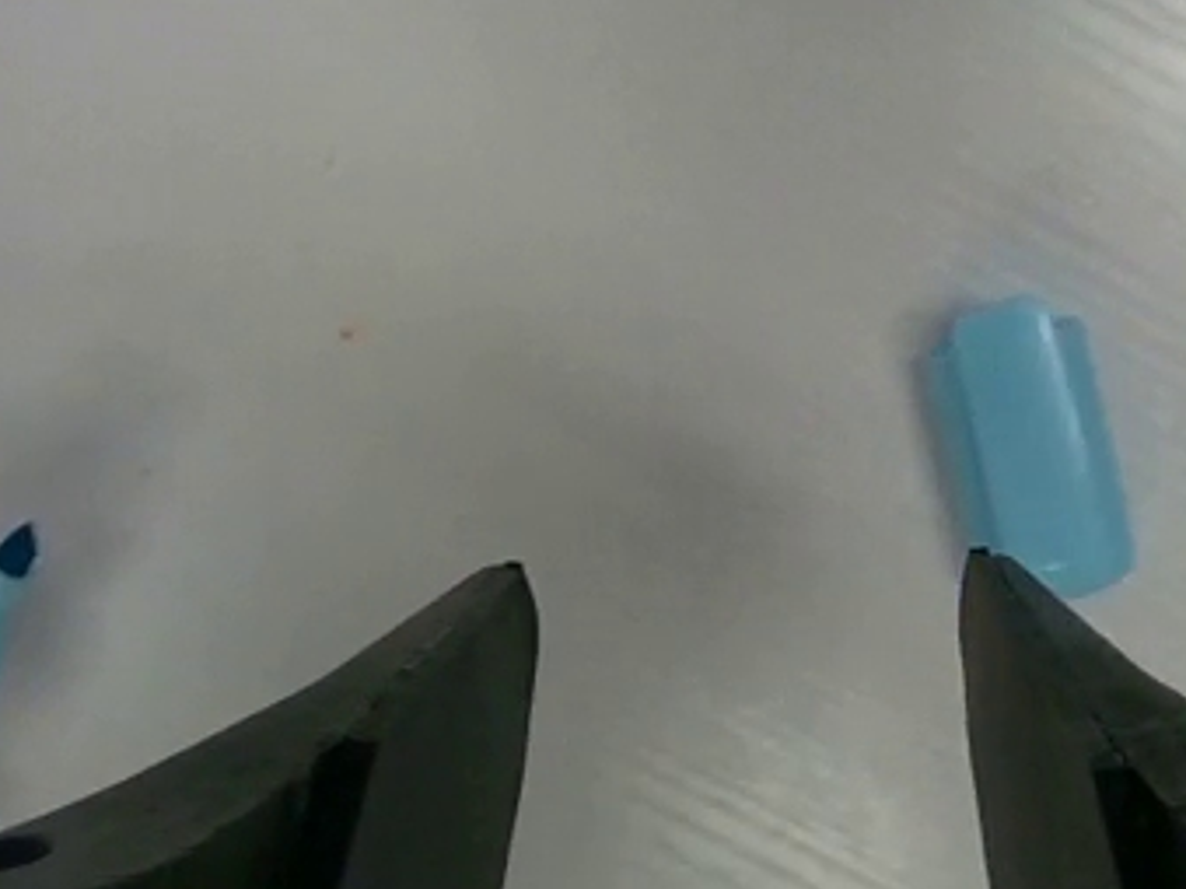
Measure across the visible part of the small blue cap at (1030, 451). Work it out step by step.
True size ~ 2.4 cm
Endpoints: (950, 471), (1106, 433)
Size in the image = sqrt((1106 - 950)**2 + (471 - 433)**2) = 161 px
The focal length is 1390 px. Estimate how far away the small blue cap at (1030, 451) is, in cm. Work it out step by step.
Distance = focal length * true size / size in the image = 1390 * 2.4 / 161 = 20.7 cm
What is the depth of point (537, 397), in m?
0.216
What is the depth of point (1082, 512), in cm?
20.4
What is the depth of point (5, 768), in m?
0.232
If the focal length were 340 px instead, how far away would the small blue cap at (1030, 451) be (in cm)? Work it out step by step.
Distance = focal length * true size / size in the image = 340 * 2.4 / 161 = 5.1 cm
